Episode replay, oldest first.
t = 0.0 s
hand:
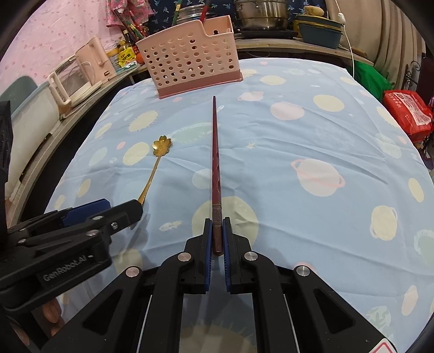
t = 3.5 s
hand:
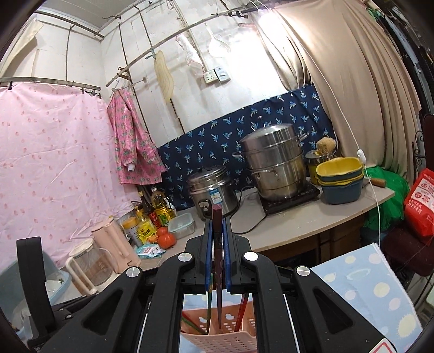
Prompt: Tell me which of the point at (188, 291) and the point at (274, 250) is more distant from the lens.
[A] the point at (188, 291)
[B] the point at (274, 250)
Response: [B] the point at (274, 250)

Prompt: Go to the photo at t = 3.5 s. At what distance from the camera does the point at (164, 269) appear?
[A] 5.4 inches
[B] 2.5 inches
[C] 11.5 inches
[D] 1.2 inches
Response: [B] 2.5 inches

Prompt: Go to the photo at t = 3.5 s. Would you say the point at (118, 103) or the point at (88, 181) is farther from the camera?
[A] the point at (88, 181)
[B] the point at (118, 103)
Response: [B] the point at (118, 103)

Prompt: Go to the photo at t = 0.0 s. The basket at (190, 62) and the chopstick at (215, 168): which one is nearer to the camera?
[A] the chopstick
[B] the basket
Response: [A] the chopstick

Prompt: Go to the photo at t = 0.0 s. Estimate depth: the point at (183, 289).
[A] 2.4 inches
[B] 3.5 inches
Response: [A] 2.4 inches

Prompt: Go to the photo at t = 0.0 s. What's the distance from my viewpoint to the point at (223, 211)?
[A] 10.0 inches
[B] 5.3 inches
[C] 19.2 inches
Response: [B] 5.3 inches

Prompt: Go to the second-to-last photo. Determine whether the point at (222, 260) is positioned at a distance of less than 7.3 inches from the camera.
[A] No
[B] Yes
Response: [B] Yes

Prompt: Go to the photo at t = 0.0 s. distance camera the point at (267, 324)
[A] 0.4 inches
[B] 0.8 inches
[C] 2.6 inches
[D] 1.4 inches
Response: [D] 1.4 inches

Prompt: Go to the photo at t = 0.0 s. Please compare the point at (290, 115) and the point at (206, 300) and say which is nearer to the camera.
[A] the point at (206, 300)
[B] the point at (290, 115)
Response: [A] the point at (206, 300)

